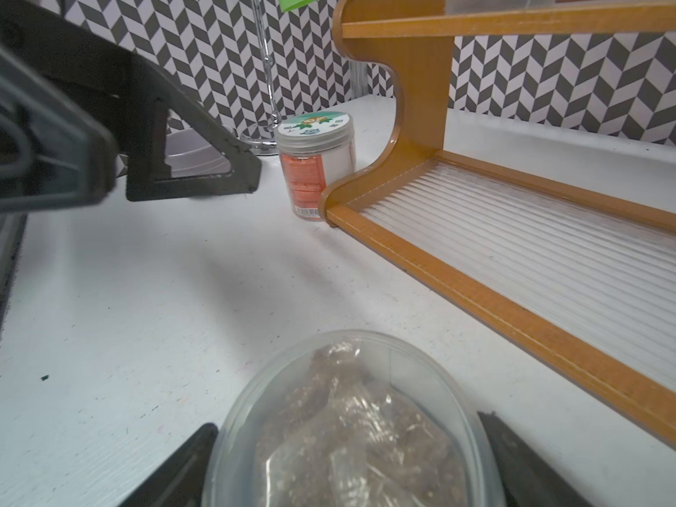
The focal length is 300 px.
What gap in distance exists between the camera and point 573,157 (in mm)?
386

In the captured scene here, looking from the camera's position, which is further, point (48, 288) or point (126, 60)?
point (48, 288)

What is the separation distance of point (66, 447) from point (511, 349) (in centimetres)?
27.3

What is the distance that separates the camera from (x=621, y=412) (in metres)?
0.155

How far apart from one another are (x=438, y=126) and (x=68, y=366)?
42.1 centimetres

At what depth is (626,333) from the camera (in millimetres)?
182

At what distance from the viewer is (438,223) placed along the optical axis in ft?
0.941

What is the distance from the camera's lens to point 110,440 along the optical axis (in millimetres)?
163

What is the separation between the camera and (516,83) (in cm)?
49.8

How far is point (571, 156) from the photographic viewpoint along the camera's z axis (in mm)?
386

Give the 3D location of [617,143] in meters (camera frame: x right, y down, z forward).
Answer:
(0.370, -0.137, 0.412)

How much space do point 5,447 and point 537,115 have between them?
0.690m

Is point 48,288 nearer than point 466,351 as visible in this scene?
No

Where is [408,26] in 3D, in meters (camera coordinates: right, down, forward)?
(0.044, -0.133, 0.190)

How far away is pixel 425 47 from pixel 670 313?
0.896 ft

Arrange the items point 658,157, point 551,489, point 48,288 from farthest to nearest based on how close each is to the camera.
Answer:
point 658,157 > point 48,288 > point 551,489

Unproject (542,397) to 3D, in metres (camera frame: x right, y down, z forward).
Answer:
(0.110, 0.073, 0.164)

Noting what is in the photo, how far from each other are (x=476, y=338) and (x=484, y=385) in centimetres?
3.1

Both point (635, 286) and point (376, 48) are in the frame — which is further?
point (376, 48)

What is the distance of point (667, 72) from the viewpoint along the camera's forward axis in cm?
37.4

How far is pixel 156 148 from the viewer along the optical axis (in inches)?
5.81

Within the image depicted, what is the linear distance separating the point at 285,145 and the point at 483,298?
211mm

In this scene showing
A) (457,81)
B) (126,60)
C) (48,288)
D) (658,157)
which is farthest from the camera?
(457,81)
